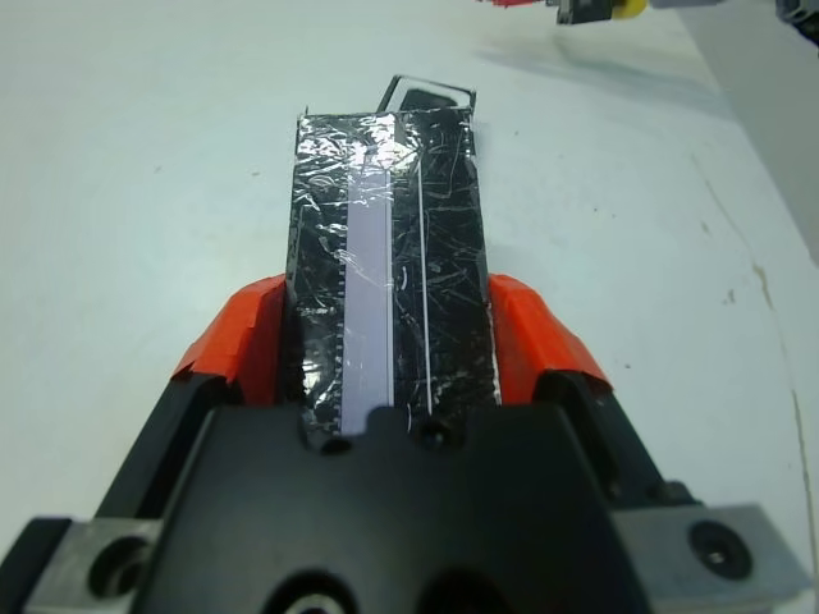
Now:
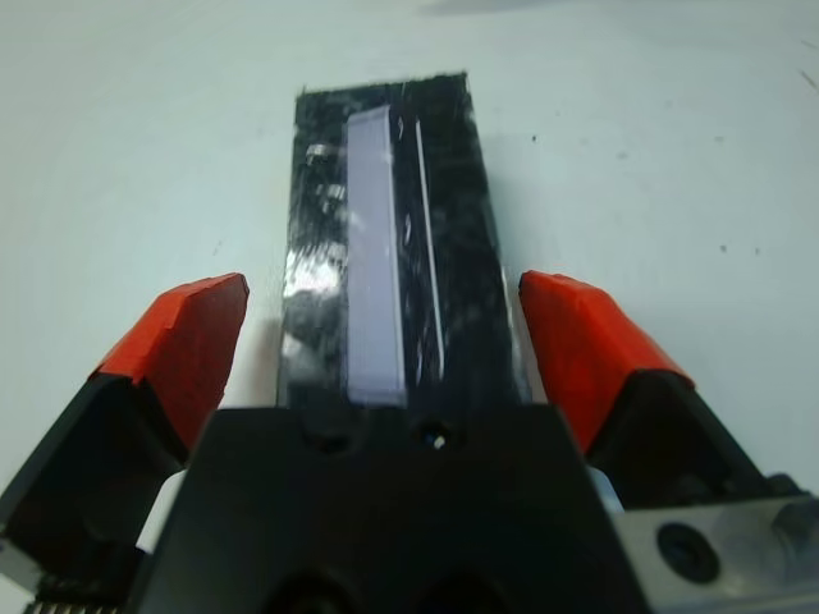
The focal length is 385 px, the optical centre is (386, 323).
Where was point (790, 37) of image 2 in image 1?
[693, 148]
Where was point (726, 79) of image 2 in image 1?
[634, 157]
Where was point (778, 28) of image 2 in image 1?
[688, 142]
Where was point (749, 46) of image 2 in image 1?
[660, 145]
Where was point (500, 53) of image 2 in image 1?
[508, 102]
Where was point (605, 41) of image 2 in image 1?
[573, 117]
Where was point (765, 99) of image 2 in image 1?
[653, 172]
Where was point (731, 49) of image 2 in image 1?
[648, 143]
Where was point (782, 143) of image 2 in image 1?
[650, 194]
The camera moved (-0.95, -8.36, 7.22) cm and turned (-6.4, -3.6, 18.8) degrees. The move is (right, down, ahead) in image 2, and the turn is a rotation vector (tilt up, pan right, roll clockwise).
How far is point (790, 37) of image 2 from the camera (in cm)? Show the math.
Same point in image 1: (693, 148)
Lens distortion: too large to triangulate
Depth ≈ 15.9 cm
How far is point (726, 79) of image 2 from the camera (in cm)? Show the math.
Same point in image 1: (634, 157)
Lens distortion: too large to triangulate
Depth ≈ 15.0 cm
